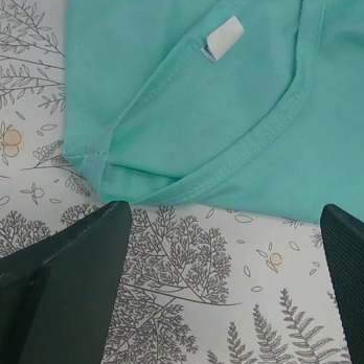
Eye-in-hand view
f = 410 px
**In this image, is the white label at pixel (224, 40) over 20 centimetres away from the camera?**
yes

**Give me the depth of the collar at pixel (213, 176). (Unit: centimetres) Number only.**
25

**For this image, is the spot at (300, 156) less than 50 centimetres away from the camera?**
yes

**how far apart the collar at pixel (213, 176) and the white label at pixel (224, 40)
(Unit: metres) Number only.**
0.09

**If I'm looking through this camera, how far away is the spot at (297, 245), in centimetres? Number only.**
25

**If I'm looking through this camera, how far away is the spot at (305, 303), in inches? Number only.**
10

